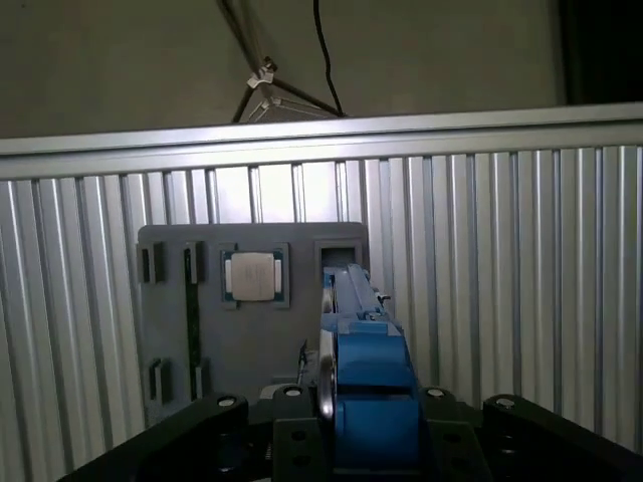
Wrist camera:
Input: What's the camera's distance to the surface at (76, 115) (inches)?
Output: 43.2 in
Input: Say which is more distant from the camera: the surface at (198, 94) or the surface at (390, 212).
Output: The surface at (198, 94)
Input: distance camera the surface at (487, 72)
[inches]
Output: 43.8 in
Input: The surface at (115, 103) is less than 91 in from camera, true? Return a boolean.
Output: True
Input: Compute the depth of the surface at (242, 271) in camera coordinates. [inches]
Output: 13.6 in
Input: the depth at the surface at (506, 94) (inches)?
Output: 43.9 in
